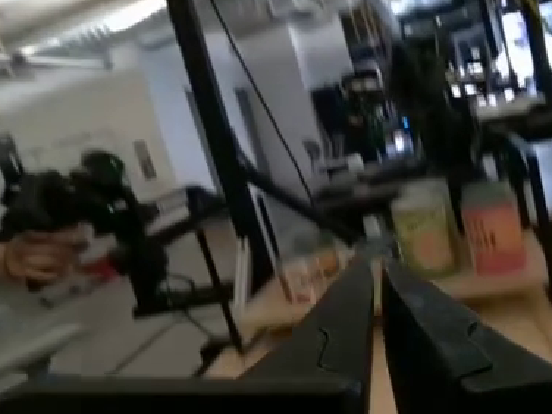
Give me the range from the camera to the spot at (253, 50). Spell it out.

five hundred forty-four centimetres

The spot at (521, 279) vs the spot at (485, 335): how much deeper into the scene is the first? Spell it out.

forty-four centimetres

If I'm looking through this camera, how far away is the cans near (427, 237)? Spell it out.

fifty-five centimetres

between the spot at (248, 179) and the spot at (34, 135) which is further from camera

the spot at (34, 135)

